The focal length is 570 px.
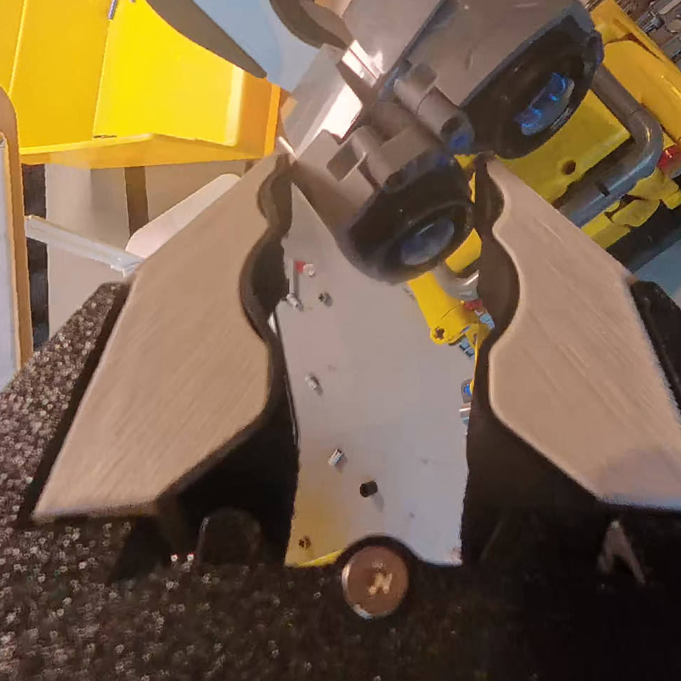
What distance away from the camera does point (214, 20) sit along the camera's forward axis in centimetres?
18.1

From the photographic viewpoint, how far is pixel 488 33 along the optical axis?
0.11 meters

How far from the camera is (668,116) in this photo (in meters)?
0.15

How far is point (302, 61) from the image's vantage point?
0.18 m

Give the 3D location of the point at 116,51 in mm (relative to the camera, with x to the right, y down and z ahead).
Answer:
(-222, -294, 542)

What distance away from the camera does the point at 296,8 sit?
0.587ft

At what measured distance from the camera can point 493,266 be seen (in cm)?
10.4

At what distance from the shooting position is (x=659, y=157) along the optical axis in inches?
6.30

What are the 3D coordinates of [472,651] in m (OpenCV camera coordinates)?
(0.012, 0.025, 0.054)

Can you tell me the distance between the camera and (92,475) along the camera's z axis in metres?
0.07

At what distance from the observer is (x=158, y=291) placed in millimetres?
95

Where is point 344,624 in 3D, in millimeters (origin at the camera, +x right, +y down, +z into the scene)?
(1, 23, 56)
